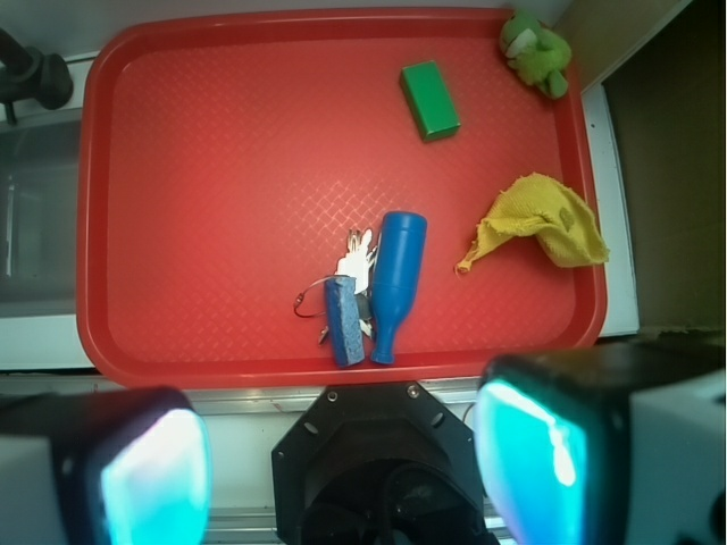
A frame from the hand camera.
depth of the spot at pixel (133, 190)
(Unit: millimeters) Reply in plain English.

About 310 mm from the camera.

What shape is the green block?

It is a rectangular box shape.

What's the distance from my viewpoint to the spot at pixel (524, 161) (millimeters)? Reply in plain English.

The depth is 324 mm.

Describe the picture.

A red tray seen from above holds a blue bottle, keys with a blue block-like piece, a green block, a yellow cloth and a green plush toy, with dark gripper parts at the bottom edge.

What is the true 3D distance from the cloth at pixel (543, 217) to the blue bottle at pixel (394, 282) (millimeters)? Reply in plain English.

Close to 127 mm.

